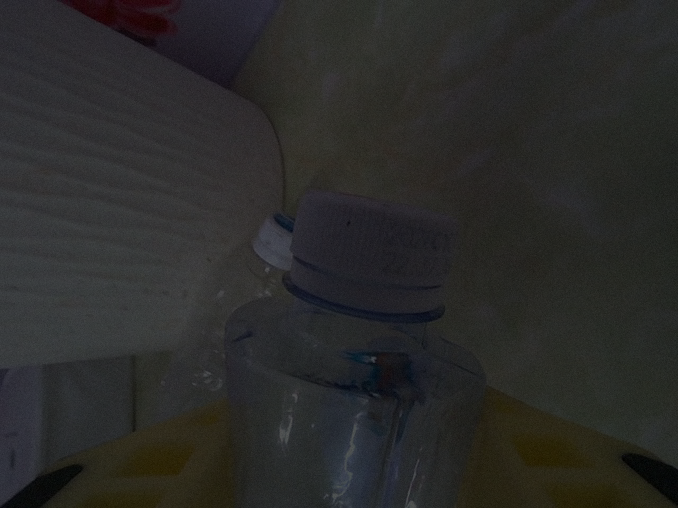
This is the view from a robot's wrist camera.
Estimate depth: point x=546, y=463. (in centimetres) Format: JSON {"value_cm": 6.8}
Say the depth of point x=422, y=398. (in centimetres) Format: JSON {"value_cm": 7.0}
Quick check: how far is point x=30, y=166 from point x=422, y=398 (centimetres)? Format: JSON {"value_cm": 20.3}
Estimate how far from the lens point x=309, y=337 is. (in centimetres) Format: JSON {"value_cm": 8.1}
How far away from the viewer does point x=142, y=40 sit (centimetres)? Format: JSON {"value_cm": 36.2}
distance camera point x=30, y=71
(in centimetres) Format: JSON {"value_cm": 18.9}
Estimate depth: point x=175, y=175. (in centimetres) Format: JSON {"value_cm": 23.6}
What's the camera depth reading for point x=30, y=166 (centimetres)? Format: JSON {"value_cm": 18.5}
